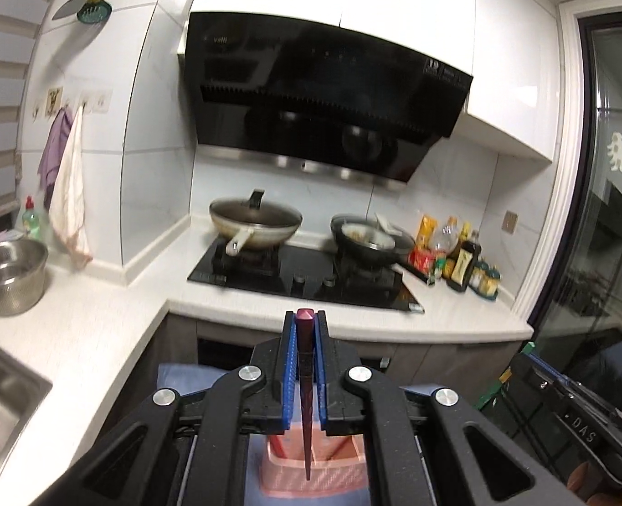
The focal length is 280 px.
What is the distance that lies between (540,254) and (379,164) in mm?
789

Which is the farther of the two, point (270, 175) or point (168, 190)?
point (270, 175)

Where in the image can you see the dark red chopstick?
(305, 406)

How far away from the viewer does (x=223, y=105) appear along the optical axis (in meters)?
0.865

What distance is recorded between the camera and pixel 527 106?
0.710m

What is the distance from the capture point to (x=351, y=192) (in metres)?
1.206

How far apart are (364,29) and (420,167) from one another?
0.717 meters

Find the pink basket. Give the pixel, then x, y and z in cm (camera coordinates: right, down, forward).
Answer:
[316,474], at (1.0, 30.0, 29.2)

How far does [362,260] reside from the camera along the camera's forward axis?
948mm

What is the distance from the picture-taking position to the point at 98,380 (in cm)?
36.2

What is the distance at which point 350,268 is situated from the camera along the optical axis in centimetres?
101.7

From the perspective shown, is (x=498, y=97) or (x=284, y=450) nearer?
(x=284, y=450)

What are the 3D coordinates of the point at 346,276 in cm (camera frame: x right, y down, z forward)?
(12.5, 8.4, 99.1)

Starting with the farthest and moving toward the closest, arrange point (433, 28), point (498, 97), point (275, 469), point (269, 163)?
point (269, 163)
point (498, 97)
point (433, 28)
point (275, 469)

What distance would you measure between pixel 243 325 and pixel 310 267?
15.78 inches

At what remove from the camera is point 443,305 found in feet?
3.116

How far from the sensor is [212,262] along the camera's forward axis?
0.887 metres

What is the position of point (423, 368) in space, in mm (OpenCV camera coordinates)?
(386, 398, 853)

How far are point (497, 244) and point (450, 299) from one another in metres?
0.454
